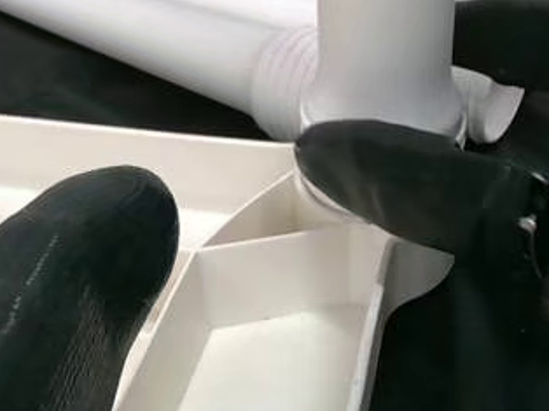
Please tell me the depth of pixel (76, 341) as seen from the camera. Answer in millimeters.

about 70 mm

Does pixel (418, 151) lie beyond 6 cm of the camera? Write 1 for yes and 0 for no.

1

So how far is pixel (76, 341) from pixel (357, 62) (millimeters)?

about 122 mm

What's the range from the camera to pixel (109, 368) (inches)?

about 3.1 in

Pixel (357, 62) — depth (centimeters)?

about 17.3 cm

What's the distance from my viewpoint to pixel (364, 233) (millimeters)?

about 191 mm

